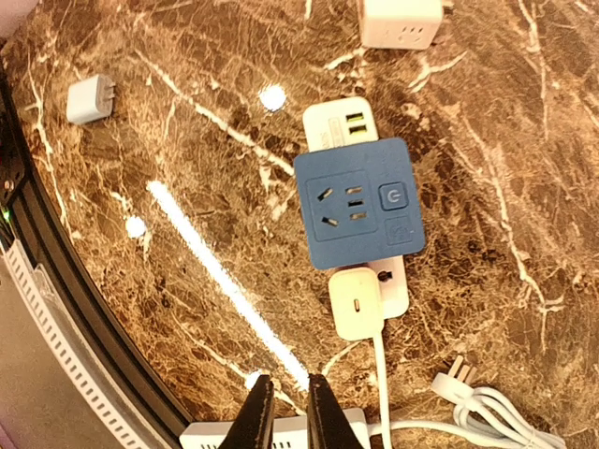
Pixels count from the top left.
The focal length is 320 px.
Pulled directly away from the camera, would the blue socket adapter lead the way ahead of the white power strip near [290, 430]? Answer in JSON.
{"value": "yes"}
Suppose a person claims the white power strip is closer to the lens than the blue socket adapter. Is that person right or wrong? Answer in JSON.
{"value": "right"}
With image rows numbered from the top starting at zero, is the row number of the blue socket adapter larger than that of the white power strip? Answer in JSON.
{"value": "no"}
